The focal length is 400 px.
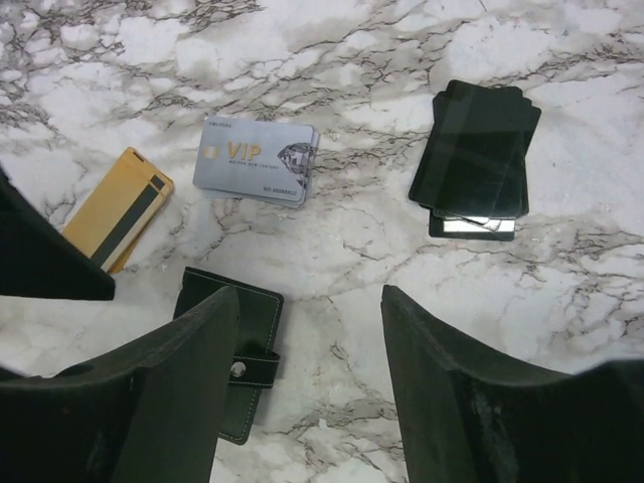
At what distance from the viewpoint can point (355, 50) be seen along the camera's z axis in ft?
0.93

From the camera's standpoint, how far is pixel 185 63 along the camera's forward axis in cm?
31.1

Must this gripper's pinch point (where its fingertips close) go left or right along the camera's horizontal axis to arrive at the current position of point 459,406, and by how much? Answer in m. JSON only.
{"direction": "right", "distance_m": 0.028}

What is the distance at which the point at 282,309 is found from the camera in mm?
270

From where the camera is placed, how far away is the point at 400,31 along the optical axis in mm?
277

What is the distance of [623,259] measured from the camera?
0.24 meters

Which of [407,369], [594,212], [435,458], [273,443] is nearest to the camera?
[435,458]

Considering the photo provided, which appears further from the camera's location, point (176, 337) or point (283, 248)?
point (283, 248)

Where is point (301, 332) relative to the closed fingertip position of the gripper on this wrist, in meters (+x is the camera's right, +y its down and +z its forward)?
(-0.010, 0.043, 0.129)

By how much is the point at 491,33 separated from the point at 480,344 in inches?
9.92

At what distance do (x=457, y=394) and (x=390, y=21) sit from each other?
283 mm

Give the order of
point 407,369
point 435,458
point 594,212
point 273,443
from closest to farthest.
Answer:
point 435,458, point 407,369, point 594,212, point 273,443

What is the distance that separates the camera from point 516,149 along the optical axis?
0.25 meters

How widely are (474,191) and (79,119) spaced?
1.048ft

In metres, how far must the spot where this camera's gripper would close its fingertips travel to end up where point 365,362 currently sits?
0.14

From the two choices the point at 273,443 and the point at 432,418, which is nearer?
the point at 432,418

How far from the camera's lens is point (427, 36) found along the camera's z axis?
27.2cm

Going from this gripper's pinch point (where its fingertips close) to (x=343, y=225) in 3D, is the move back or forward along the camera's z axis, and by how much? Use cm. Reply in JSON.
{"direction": "forward", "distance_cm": 12.8}

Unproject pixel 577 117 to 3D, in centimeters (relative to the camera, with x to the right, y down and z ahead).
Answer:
(16.1, -8.1, 25.0)

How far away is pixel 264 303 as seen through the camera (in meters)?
0.27

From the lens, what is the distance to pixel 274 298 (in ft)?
0.88

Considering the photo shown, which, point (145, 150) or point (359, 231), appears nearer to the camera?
point (359, 231)

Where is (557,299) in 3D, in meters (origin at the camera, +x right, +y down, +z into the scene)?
(0.146, 0.035, 0.245)

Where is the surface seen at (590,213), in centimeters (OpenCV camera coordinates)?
(16.6, -1.9, 24.5)

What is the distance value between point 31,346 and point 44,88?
0.22 metres

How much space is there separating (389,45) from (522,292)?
0.19m

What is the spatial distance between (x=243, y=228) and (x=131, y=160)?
110mm
